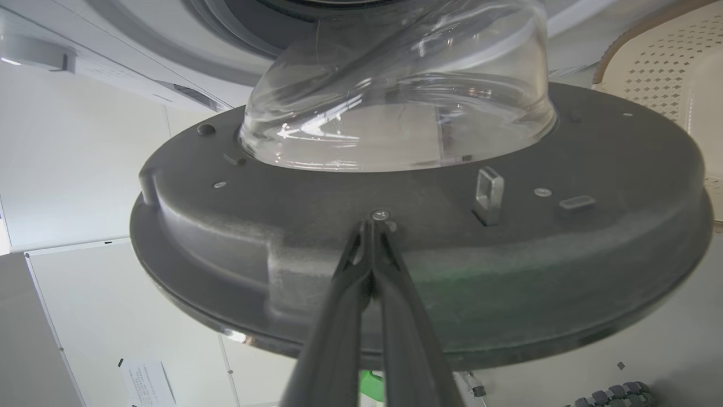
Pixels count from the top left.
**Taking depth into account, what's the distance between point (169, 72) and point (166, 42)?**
0.077 m.

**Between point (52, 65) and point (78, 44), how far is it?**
0.034 m.

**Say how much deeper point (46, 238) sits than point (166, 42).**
0.753 m.

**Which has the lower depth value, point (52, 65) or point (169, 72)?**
Point (52, 65).

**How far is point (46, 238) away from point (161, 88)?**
1.135 m.

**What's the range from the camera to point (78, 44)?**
0.225 m.

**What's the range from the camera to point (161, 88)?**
0.367 m.

